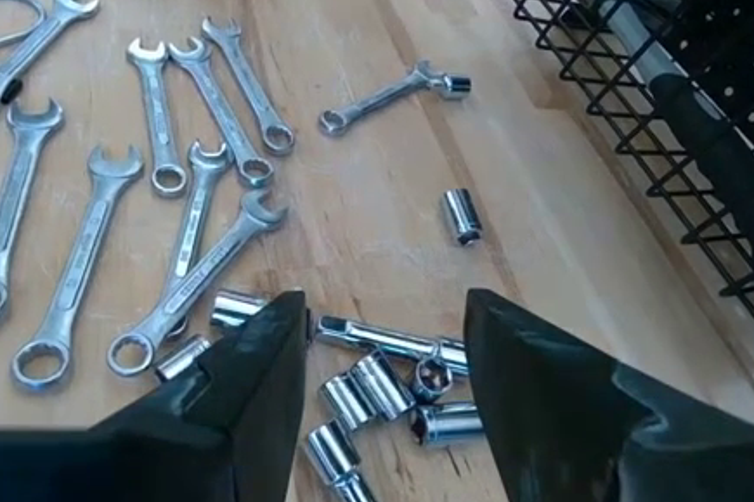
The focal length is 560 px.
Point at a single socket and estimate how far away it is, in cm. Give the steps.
Location: (461, 217)
Edge pixels: (453, 190), (471, 242)
Size in pixels = sqrt((471 - 453)^2 + (242 - 190)^2) = 55 px
True size: about 2.9 cm
Depth = focal length * true size / size in pixels = 560 * 2.9 / 55 = 29.5 cm
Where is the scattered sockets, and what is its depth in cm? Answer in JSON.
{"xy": [380, 399], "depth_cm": 21.4}
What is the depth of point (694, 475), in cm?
4.9
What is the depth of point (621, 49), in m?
0.43
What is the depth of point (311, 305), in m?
0.25
